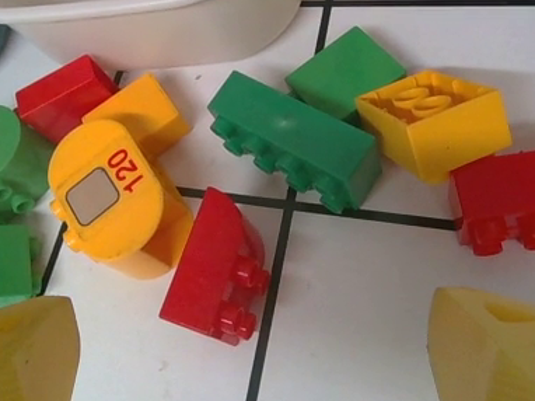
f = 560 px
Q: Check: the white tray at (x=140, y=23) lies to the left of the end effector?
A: Yes
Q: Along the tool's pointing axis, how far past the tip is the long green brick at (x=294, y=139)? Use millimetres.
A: 106 mm
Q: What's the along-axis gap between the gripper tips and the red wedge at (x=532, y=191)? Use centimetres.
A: 7.1 cm
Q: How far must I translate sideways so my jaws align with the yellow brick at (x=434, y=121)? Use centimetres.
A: Right: 5.8 cm
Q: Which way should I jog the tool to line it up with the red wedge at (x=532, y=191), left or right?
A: Right
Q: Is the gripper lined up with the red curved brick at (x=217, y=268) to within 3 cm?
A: No
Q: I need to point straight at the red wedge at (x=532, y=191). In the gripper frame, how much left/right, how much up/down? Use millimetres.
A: Right: 87 mm / down: 21 mm
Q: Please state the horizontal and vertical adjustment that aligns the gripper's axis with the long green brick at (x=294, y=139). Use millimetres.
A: Right: 18 mm / down: 22 mm
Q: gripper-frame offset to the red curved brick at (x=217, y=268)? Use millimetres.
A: Left: 9 mm / down: 54 mm / forward: 75 mm
